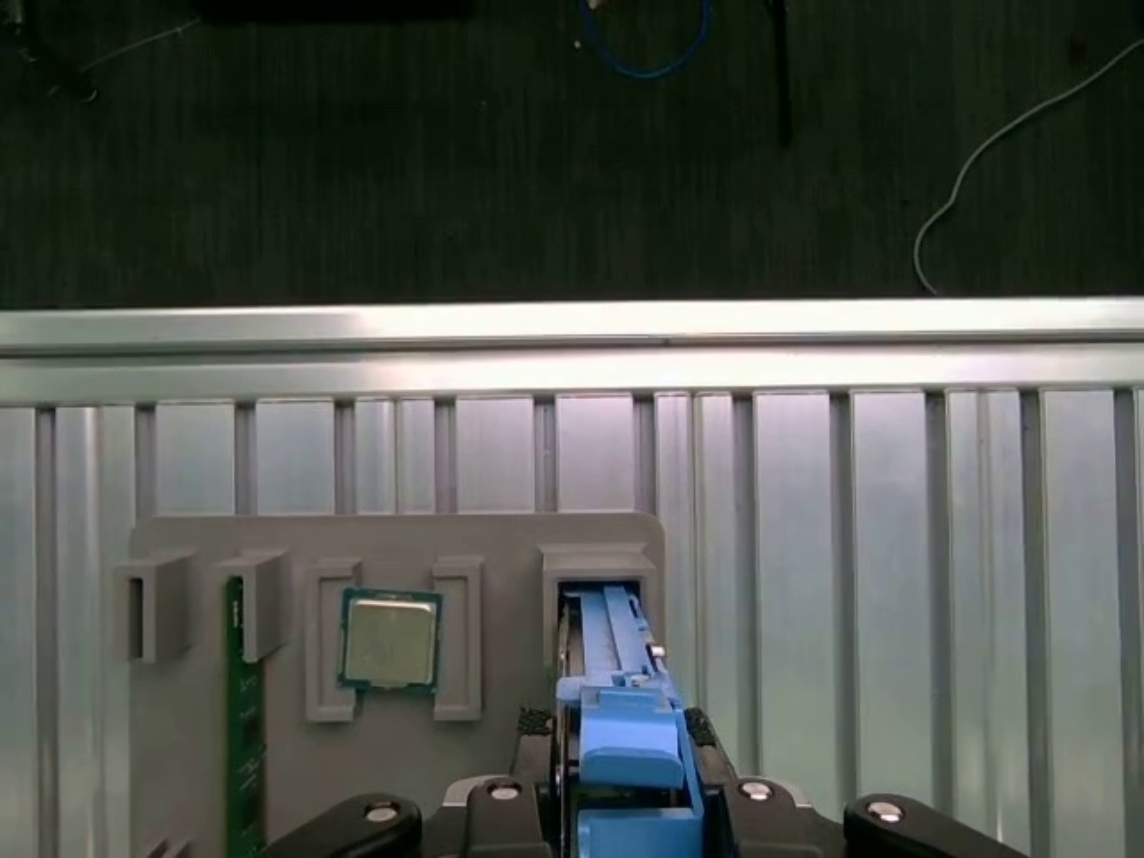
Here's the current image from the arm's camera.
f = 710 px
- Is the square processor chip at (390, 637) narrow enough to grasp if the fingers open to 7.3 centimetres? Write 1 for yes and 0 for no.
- 1
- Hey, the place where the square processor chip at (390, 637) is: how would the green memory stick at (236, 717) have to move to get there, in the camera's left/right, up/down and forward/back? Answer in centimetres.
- 5.3 centimetres right / 2.7 centimetres up / 0.8 centimetres forward
